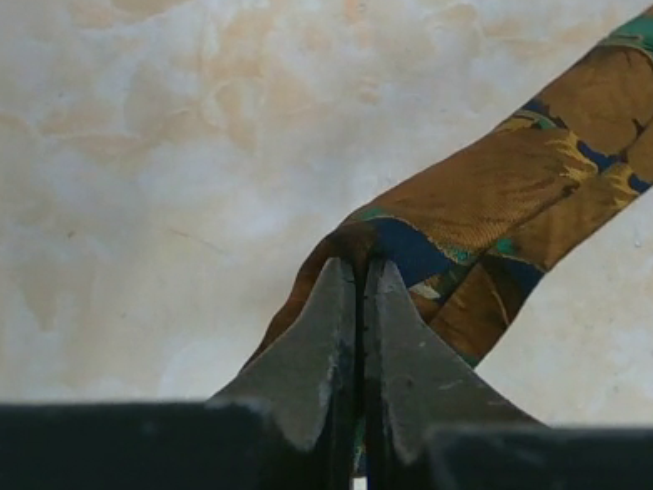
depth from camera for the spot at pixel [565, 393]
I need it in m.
Looks like 0.272 metres.
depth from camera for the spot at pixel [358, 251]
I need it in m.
Looks like 0.142 metres.
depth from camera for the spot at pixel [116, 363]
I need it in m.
Looks like 0.221 metres.
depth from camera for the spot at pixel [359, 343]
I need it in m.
Looks like 0.106 metres.
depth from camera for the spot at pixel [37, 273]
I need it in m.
Looks like 0.211 metres.
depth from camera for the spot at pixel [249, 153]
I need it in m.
Looks like 0.225 metres.
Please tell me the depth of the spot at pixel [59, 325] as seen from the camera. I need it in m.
Somewhere near 0.215 metres.
